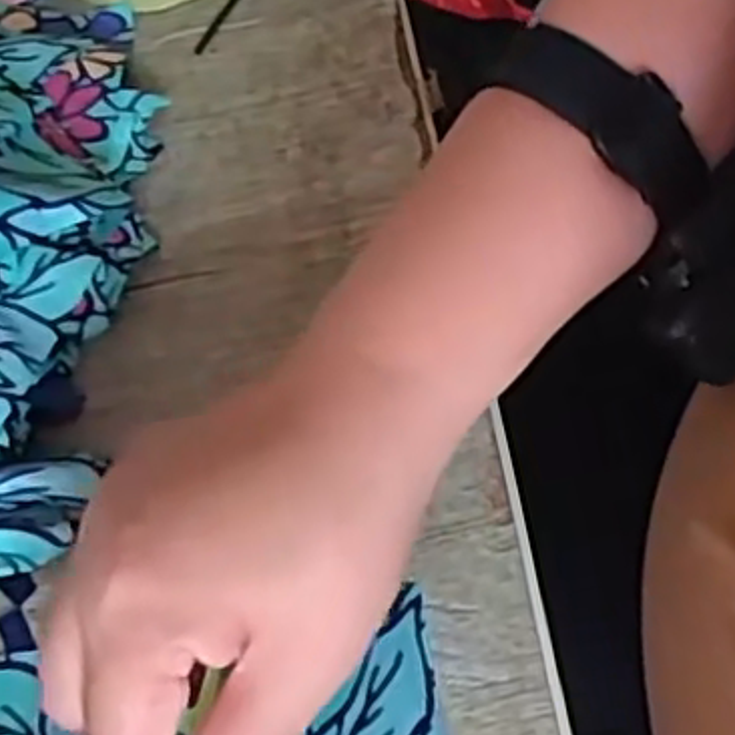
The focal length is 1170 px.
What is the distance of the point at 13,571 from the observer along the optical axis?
33.4 centimetres

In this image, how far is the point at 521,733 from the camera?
0.308 m

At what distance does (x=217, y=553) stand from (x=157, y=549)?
13 mm

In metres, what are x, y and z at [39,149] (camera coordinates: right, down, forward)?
(-0.103, -0.069, 0.370)

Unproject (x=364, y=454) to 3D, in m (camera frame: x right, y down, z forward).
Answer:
(0.000, 0.019, 0.275)

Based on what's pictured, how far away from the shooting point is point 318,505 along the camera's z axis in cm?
27.0

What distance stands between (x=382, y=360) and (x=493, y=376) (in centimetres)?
3.0

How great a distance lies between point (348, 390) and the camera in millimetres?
280

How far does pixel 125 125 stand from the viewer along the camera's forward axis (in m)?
0.395

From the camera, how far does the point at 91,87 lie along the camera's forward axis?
0.396 m

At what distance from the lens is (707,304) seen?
0.315 meters

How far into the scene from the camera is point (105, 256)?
1.210 feet

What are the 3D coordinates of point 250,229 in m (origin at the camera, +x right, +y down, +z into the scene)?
(-0.038, -0.046, 0.385)

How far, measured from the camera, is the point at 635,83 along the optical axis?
0.973ft
